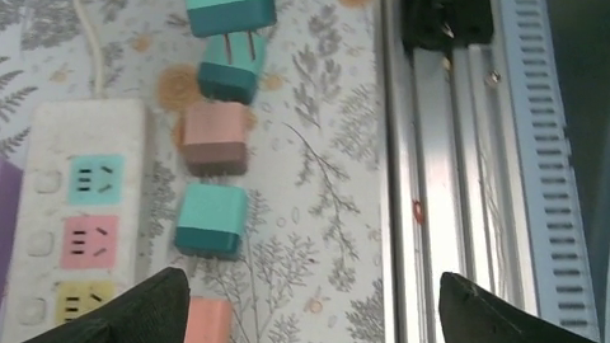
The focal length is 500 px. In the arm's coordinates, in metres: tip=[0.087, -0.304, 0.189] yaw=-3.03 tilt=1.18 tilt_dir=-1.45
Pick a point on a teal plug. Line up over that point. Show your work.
Teal plug: at (234, 1)
Going straight down, the gripper lands at: (319, 332)
Offset right in the image: about -0.039 m
Offset up in the image: about 0.145 m
Image right, in the arm's axes = (cos(yaw), sin(yaw)) = (cos(-3.03), sin(-3.03)) = (-0.994, -0.111)
Image up, in the arm's axes = (-sin(yaw), cos(yaw)) = (0.111, -0.994)
Move = offset right * image right + offset up * image up = -0.039 * (-0.994, -0.111) + 0.145 * (0.111, -0.994) = (0.055, -0.140) m
Goal = tip + move = (0.087, -0.304) + (0.055, -0.140) = (0.142, -0.444) m
Distance to move = sqrt(0.055^2 + (-0.140)^2) = 0.150 m
Lined up before moving (within 0.02 m)? 0.150 >= 0.02, so no
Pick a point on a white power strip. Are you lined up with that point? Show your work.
White power strip: at (81, 229)
Going straight down, the gripper lands at: (319, 332)
Offset right in the image: about -0.149 m
Offset up in the image: about 0.060 m
Image right, in the arm's axes = (cos(yaw), sin(yaw)) = (cos(-3.03), sin(-3.03)) = (-0.994, -0.111)
Image up, in the arm's axes = (-sin(yaw), cos(yaw)) = (0.111, -0.994)
Move = offset right * image right + offset up * image up = -0.149 * (-0.994, -0.111) + 0.060 * (0.111, -0.994) = (0.155, -0.043) m
Goal = tip + move = (0.087, -0.304) + (0.155, -0.043) = (0.242, -0.347) m
Distance to move = sqrt(0.155^2 + (-0.043)^2) = 0.161 m
Lined up (within 0.02 m)? 0.161 >= 0.02, so no
